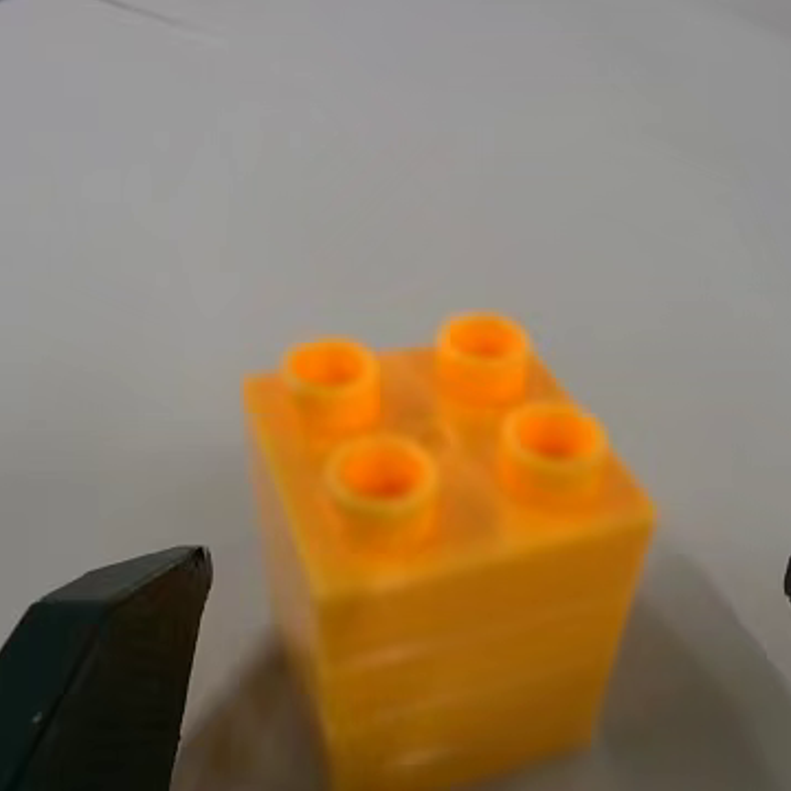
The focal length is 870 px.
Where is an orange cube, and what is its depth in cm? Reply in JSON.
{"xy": [447, 552], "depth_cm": 8.2}
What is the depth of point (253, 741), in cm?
10.8
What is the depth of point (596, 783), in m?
0.105
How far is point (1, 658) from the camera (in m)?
0.067
